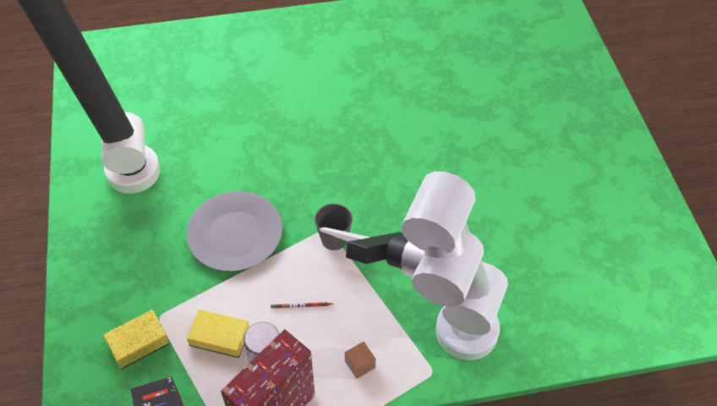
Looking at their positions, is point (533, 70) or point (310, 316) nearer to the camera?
point (310, 316)

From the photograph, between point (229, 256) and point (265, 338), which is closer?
point (265, 338)

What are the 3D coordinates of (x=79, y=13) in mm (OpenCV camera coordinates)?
(-1053, -712, 3084)

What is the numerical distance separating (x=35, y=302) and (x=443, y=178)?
1.550m

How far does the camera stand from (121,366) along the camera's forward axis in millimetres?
1533

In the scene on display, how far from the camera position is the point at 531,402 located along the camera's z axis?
7.249 feet

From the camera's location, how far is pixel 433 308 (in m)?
1.622

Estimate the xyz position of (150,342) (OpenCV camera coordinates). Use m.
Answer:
(-0.389, 0.262, 1.533)

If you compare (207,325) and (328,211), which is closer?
(207,325)

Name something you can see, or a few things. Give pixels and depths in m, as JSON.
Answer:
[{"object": "pen", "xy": [300, 304], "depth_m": 1.614}, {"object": "sponge", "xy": [217, 333], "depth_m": 1.550}]

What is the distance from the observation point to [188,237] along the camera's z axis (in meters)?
1.692

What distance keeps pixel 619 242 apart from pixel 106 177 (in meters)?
1.116

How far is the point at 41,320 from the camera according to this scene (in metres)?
2.340

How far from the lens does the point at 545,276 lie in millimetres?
1667

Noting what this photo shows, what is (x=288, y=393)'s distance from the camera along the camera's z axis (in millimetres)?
1391

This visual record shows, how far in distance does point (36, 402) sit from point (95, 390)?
801mm

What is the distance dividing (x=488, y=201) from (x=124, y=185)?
2.570 feet

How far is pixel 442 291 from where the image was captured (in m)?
1.327
